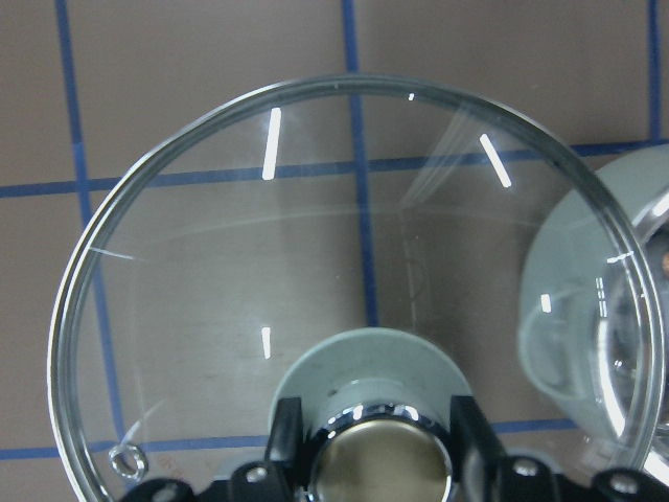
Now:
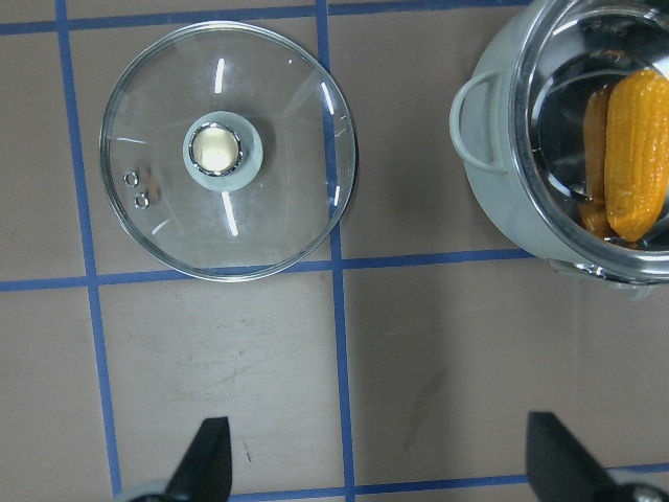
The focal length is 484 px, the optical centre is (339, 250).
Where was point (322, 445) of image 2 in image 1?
out of view
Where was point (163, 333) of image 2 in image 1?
out of view
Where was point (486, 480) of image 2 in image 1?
out of view
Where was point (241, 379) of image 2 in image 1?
out of view
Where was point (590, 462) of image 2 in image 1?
on the gripper
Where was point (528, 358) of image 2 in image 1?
out of view
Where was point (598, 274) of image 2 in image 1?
out of view
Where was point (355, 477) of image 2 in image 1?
out of view
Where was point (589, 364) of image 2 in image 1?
out of view
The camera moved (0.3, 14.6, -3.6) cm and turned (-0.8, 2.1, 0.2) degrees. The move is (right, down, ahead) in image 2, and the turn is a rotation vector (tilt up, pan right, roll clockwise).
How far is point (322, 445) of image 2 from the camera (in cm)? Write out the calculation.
Same point in image 1: out of view, so can't triangulate
Depth: about 49.6 cm
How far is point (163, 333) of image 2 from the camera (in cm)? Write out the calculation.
Same point in image 1: out of view, so can't triangulate
Depth: about 47.9 cm
